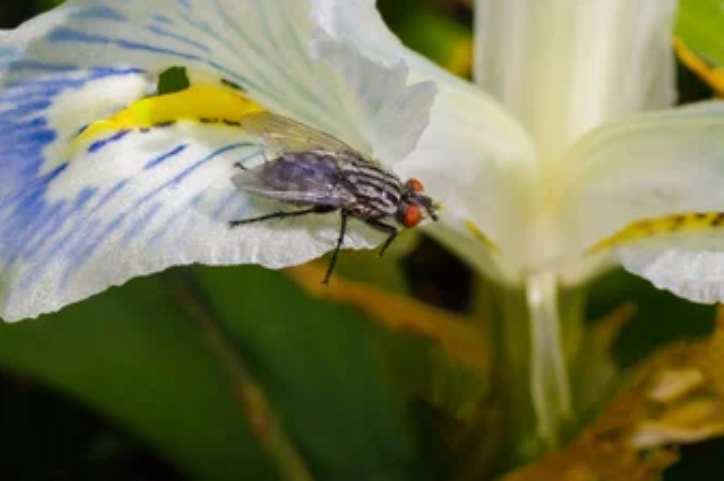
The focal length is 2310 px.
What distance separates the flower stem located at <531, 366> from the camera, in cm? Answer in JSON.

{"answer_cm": 14.9}

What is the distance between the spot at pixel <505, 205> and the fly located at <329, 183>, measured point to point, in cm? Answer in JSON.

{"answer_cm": 2.0}

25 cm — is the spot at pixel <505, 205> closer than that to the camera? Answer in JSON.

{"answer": true}

